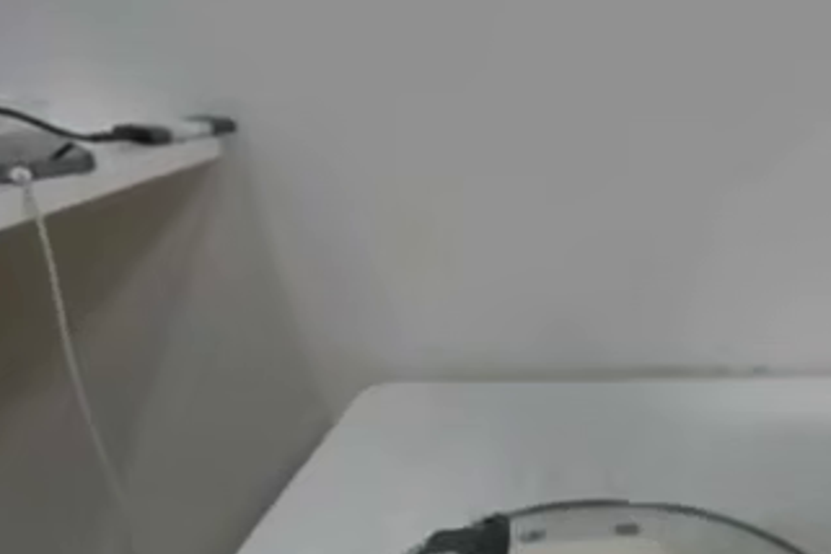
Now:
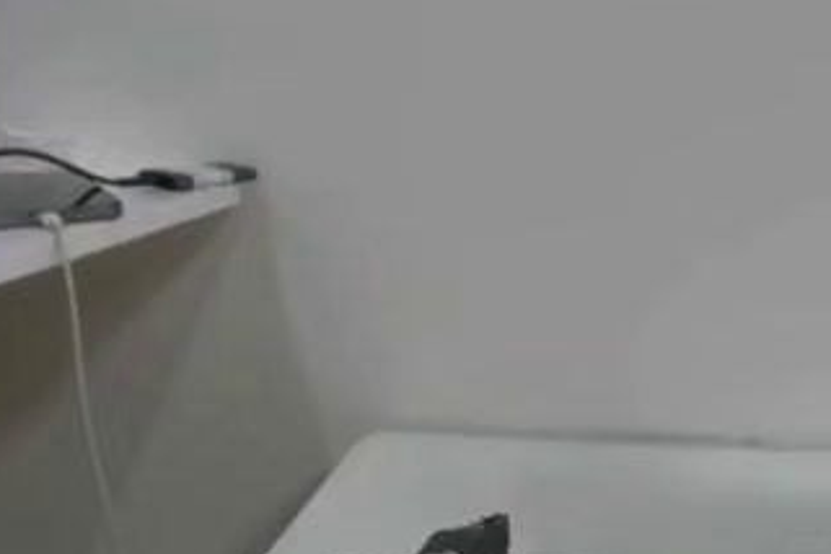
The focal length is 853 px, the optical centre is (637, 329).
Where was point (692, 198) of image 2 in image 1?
[684, 122]
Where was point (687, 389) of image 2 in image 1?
[690, 321]
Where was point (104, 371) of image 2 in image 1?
[100, 338]
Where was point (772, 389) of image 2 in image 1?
[778, 316]
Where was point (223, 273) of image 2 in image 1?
[211, 230]
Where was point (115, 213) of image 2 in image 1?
[88, 166]
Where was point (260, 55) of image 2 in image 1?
[228, 0]
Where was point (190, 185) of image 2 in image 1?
[167, 138]
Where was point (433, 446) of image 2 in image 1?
[436, 393]
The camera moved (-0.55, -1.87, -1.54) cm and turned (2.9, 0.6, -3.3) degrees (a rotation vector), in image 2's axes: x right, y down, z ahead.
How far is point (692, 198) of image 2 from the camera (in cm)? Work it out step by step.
Match in image 1: (684, 122)
Lens distortion: small
With the camera's turn undone = (684, 122) rotated by (-2.9, -0.6, 3.3) degrees = (685, 170)
Shift in y = 170 - 198 = -28 px
Pixels from centre = 170 - 329 = -159 px
Depth = (focal length * move down - pixels from centre * move ahead) / shift = (853 * (-1.87) - (-159) * (-1.54)) / (-28) = (-1595.11 - 244.86) / (-28) = -1839.97 / (-28) = 65.7 cm
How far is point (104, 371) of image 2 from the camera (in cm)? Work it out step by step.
Match in image 1: (100, 338)
Lens distortion: small
With the camera's turn undone = (100, 338) rotated by (-2.9, -0.6, 3.3) degrees = (86, 350)
Shift in y = 350 - 371 = -21 px
Pixels from centre = 350 - 329 = 21 px
Depth = (focal length * move down - pixels from centre * move ahead) / shift = (853 * (-1.87) - 21 * (-1.54)) / (-21) = (-1595.11 - (-32.34)) / (-21) = -1562.77 / (-21) = 74.4 cm
